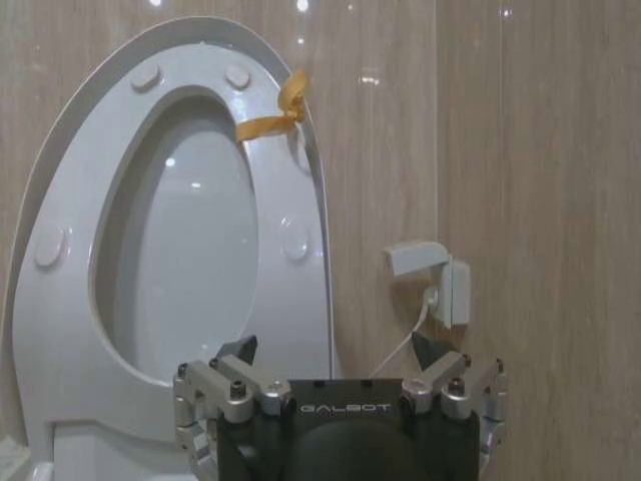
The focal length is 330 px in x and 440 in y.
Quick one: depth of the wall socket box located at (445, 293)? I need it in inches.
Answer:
24.1 in
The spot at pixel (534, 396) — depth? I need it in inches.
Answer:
18.4 in
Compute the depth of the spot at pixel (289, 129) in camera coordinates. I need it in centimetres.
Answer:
43.0 cm
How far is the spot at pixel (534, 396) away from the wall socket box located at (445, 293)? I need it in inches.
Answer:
7.5 in
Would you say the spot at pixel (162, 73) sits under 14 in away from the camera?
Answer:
no
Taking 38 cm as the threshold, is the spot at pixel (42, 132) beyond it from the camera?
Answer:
yes
